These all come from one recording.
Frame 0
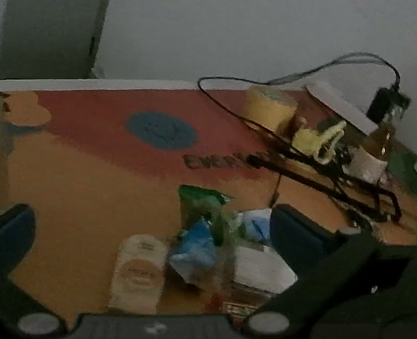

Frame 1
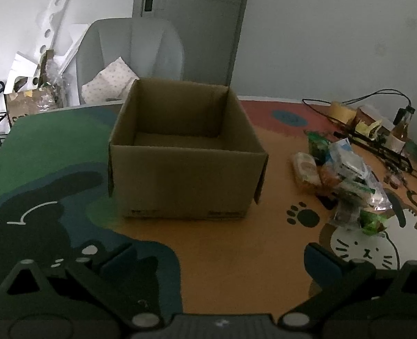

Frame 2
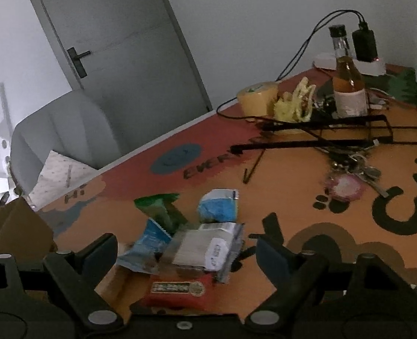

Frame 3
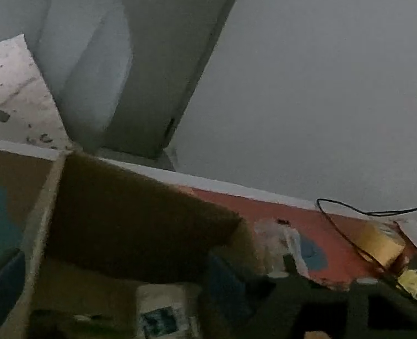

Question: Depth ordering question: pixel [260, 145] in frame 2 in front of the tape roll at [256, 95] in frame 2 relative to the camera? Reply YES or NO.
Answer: YES

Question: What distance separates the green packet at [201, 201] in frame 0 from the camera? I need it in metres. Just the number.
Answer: 0.35

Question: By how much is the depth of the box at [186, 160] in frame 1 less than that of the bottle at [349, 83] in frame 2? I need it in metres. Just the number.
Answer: 0.11

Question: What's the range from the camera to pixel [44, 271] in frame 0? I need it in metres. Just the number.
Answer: 0.28

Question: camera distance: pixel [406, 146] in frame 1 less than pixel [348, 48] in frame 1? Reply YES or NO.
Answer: YES

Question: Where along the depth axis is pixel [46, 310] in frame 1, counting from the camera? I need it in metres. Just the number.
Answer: 0.05

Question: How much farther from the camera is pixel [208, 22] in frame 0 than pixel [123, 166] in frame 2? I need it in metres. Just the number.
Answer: 0.78

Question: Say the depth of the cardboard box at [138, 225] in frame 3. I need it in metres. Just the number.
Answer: 0.32

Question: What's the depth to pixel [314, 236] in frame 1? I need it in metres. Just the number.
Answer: 0.31

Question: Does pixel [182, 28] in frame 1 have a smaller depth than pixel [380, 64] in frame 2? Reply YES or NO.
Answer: NO

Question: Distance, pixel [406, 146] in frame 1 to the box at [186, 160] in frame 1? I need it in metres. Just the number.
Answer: 0.79

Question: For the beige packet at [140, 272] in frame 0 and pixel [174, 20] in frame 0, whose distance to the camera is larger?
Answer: pixel [174, 20] in frame 0

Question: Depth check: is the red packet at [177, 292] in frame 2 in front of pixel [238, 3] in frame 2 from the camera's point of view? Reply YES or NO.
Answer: YES

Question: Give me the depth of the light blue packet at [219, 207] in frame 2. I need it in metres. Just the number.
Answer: 0.30

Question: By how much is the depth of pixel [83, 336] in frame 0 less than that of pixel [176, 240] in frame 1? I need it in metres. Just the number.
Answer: 0.22

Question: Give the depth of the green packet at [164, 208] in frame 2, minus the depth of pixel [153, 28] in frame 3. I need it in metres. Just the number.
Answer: -1.64

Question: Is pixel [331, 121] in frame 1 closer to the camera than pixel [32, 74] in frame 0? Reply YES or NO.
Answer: YES

